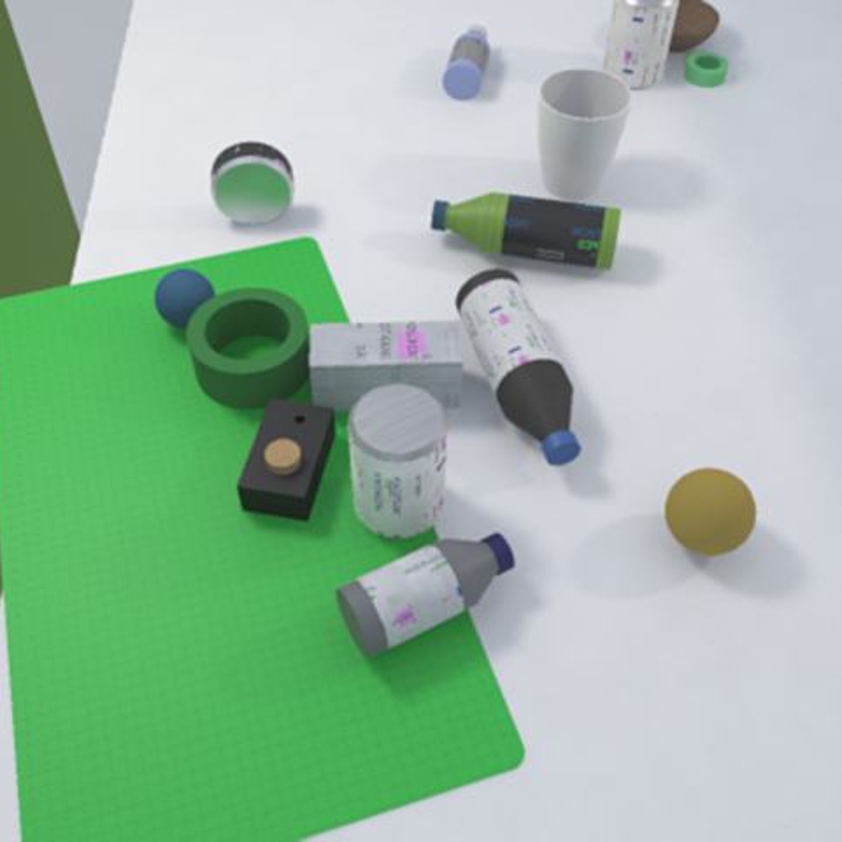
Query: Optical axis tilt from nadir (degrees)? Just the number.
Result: 40
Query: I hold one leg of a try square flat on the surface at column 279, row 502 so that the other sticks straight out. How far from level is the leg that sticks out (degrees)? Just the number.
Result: 1
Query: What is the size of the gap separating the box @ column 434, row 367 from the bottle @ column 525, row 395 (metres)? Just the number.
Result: 0.015
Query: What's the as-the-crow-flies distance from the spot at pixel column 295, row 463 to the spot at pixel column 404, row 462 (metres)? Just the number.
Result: 0.117
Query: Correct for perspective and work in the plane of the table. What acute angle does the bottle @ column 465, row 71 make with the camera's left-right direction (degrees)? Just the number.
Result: 79
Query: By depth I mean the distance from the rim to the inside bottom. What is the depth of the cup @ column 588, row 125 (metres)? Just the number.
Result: 0.107
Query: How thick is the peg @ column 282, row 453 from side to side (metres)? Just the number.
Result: 0.028
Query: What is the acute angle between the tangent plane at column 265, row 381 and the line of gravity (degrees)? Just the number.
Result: 0
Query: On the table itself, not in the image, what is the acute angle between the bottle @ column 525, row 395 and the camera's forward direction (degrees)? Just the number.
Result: 17
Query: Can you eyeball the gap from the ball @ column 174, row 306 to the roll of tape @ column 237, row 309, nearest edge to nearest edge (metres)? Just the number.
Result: 0.008
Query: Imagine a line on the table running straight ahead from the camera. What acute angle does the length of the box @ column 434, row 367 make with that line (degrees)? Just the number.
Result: 86
